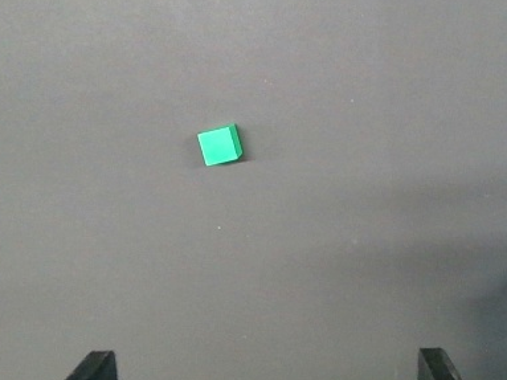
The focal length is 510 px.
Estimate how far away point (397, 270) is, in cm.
61.0
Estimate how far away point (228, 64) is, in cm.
56.1
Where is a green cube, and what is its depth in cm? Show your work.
Pixel: (220, 143)
Edges: (201, 151), (241, 140)
Size in the image = √((241 - 201)² + (151 - 140)²) = 41 px
Real size ≈ 4.5 cm
Depth = focal length × real size / size in the image = 510 × 4.5 / 41 = 56.0 cm
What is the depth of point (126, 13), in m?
0.554
